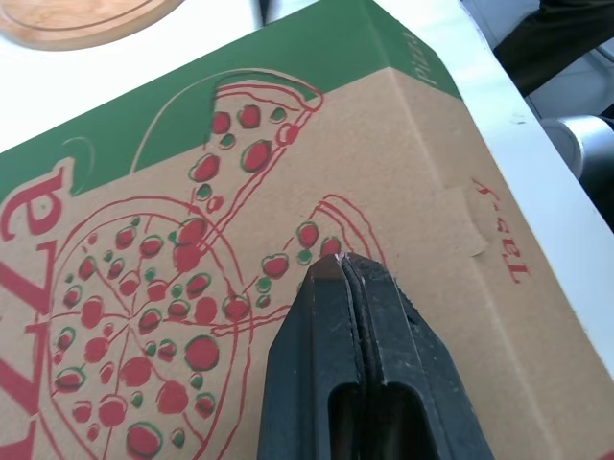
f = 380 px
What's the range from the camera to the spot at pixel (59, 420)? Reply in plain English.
The spot at pixel (59, 420) sits about 11.6 cm away.
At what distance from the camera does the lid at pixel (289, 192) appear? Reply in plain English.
I'd say 12.0 cm.
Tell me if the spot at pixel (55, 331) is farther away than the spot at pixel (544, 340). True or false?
true
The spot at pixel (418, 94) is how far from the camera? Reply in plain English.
The spot at pixel (418, 94) sits about 12.3 cm away.
